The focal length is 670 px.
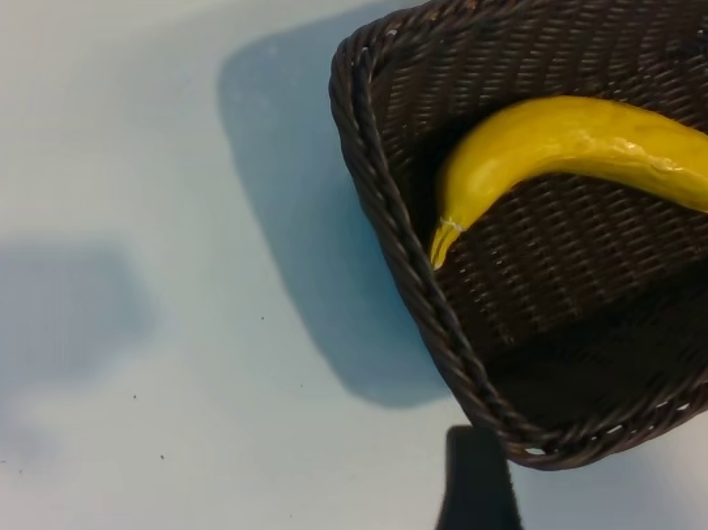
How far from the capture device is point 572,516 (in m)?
0.358

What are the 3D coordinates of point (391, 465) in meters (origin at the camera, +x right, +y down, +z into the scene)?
(0.019, 0.100, 0.344)

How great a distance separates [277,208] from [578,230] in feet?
0.555

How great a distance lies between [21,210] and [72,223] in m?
0.023

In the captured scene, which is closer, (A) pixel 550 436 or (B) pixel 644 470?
(A) pixel 550 436

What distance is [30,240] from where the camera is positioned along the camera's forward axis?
323 millimetres

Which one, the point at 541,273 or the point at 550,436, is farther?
the point at 541,273

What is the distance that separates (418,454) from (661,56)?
0.278 meters

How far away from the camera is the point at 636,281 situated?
382 mm

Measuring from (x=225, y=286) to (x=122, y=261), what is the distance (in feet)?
0.168

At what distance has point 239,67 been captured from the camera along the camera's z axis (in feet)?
1.220

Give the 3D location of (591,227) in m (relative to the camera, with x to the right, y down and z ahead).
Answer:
(0.134, -0.021, 0.386)

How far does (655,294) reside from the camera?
37.9cm

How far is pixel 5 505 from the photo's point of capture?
11.64 inches

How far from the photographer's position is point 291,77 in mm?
379

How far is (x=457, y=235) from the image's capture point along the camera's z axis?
1.114 feet
